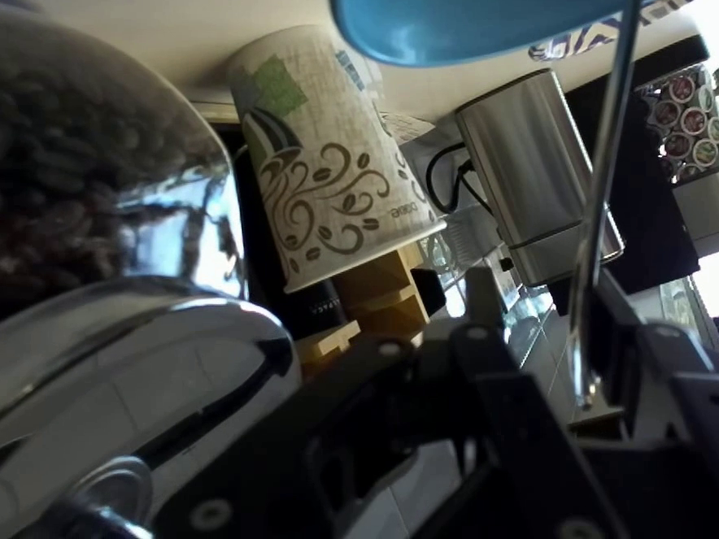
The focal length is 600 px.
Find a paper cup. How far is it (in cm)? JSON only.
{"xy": [345, 198], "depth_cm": 27.0}
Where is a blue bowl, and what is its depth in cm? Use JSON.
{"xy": [432, 17], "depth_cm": 16.9}
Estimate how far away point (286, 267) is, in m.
0.286
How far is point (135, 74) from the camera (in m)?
0.167
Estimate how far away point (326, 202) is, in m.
0.270
